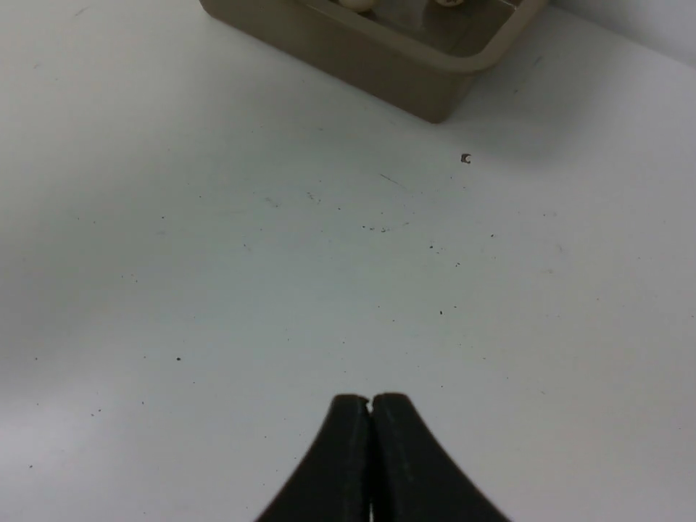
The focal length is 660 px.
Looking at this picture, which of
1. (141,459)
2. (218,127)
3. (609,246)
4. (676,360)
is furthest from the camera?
(218,127)

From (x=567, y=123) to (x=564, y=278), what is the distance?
0.148 metres

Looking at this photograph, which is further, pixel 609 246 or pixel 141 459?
pixel 609 246

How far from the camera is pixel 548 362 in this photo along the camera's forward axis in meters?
0.440

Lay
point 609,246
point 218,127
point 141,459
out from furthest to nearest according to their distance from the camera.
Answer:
1. point 218,127
2. point 609,246
3. point 141,459

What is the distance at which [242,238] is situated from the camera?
47.9 cm

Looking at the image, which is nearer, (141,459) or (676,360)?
(141,459)

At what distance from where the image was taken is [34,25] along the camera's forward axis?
578 millimetres

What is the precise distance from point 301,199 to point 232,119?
0.097m

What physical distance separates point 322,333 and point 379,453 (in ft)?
1.149

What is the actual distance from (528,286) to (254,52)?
0.308 metres

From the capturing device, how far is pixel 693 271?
479 mm

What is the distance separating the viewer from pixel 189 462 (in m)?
0.400

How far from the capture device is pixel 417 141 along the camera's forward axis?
53.0 centimetres

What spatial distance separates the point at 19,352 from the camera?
430 mm

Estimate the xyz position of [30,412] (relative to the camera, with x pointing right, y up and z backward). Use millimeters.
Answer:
(-199, -95, -412)

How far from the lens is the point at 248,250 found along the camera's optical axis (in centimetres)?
47.5

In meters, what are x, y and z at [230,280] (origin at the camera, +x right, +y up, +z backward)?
(-0.082, -0.014, -0.462)

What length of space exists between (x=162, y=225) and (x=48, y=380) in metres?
0.132

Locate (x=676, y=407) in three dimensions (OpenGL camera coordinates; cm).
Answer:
(21.3, -9.5, -42.8)

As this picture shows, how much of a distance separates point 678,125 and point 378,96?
0.823 feet

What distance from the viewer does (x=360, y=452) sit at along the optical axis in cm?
9.2

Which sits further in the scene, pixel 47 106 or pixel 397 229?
pixel 47 106
